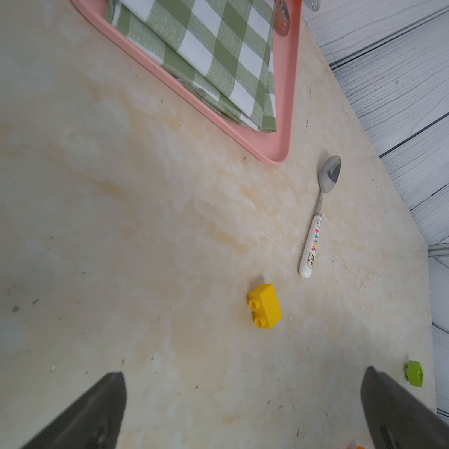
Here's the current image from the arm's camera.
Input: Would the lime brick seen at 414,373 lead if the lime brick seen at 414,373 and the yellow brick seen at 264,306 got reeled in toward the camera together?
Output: no
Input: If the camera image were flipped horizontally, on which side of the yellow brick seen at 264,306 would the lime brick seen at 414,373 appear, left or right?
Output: left
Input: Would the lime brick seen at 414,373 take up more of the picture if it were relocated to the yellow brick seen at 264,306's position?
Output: yes
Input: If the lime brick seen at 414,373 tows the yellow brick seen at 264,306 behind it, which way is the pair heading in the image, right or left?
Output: right
